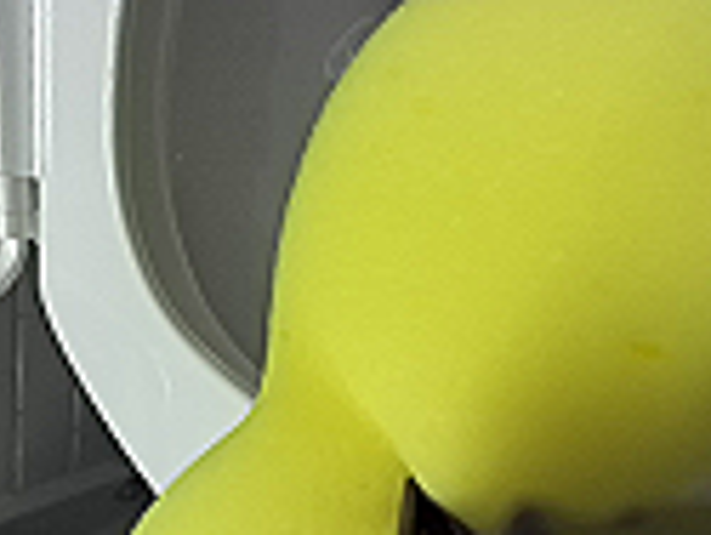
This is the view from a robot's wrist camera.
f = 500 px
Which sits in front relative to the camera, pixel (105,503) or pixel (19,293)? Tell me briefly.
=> Looks like pixel (19,293).
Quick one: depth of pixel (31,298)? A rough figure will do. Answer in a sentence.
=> Its depth is about 67 cm.
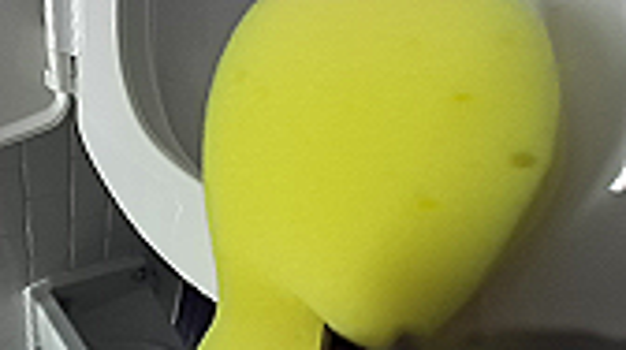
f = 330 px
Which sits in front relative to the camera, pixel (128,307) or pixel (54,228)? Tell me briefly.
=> Looks like pixel (54,228).
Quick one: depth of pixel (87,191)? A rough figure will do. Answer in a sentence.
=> Its depth is about 76 cm.
